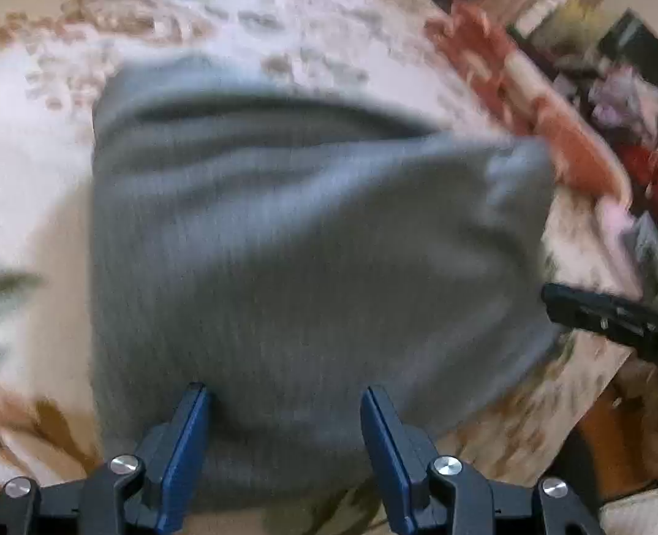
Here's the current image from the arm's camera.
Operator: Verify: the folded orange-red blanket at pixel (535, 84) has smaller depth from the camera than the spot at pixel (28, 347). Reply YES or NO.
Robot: NO.
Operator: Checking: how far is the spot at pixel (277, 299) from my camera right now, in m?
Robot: 0.138 m.
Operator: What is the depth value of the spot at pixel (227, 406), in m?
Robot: 0.123 m.
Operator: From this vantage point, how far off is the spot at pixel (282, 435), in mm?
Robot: 128 mm.
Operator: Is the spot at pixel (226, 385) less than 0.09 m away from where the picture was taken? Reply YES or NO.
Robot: NO.
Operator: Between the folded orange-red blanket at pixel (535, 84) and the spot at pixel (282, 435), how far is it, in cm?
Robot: 71.8 cm.
